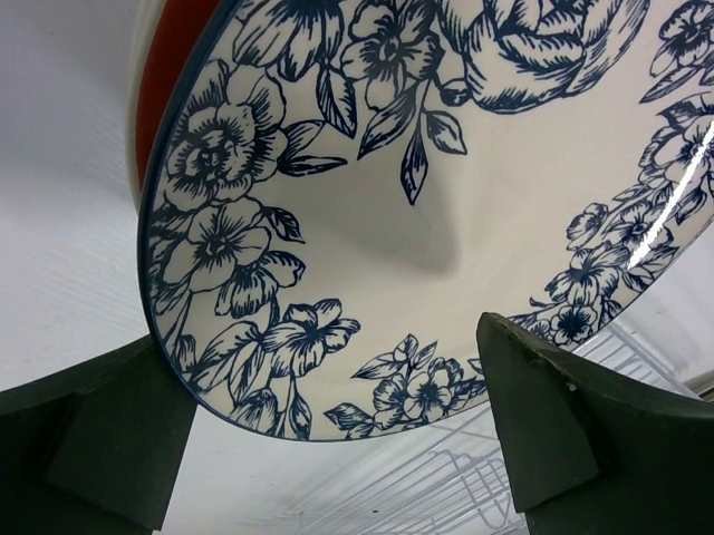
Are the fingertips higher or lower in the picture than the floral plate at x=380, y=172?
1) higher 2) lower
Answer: 2
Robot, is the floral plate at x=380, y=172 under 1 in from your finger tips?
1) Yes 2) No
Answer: 2
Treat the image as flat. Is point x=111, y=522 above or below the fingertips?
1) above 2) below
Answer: 2
